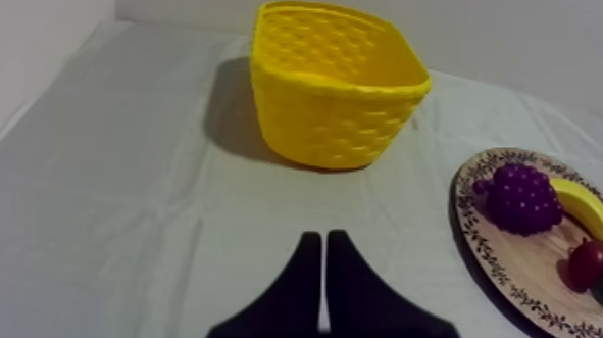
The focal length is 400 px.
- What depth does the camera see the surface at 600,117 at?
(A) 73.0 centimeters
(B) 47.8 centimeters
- (A) 73.0 centimeters
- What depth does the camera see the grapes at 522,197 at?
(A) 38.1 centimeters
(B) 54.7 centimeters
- (A) 38.1 centimeters
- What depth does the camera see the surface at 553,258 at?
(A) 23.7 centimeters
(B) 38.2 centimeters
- (B) 38.2 centimeters
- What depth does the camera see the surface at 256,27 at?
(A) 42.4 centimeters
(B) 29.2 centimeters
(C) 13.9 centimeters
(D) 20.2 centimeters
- (A) 42.4 centimeters
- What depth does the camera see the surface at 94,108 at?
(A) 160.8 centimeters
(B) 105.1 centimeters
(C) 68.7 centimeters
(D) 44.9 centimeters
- (D) 44.9 centimeters
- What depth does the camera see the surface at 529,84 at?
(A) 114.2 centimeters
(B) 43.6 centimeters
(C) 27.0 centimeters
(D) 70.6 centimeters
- (D) 70.6 centimeters
